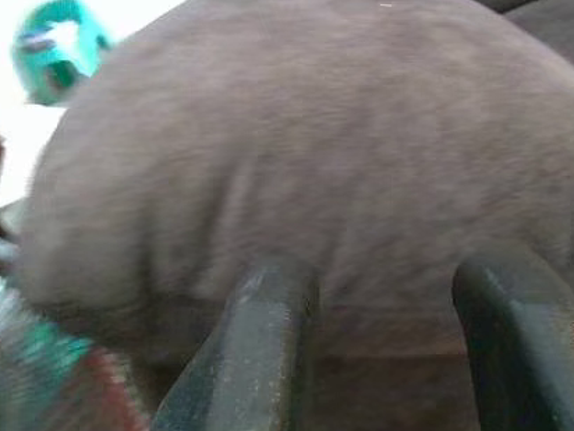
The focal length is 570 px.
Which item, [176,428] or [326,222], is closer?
[176,428]

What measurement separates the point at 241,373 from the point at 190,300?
0.121 metres

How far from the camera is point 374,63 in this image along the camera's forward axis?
0.183m

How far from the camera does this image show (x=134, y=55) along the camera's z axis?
221 mm

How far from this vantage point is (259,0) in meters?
0.237

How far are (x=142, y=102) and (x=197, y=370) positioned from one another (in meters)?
0.138

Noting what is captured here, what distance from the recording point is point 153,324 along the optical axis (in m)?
0.188

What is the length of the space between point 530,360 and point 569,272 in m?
0.129

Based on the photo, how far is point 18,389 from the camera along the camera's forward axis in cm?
41.2

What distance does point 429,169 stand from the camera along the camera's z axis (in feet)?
0.547

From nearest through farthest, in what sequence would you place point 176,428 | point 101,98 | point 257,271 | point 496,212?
point 176,428
point 257,271
point 496,212
point 101,98

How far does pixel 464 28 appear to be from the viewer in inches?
8.28

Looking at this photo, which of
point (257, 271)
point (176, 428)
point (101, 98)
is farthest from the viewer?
point (101, 98)

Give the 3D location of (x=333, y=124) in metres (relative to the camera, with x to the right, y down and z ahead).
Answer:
(0.014, -0.027, 0.171)

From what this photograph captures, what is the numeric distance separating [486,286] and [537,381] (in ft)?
0.077

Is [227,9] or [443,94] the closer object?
[443,94]

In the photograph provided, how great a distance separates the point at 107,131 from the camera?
18.6cm

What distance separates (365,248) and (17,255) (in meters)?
0.116

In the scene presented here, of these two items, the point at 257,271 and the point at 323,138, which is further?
the point at 323,138

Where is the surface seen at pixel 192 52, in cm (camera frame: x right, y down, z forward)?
(-3.2, -5.6, 20.1)

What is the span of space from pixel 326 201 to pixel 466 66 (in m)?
0.070

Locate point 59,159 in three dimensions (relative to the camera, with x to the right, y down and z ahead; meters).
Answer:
(-0.073, -0.018, 0.192)

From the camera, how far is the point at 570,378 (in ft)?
0.188
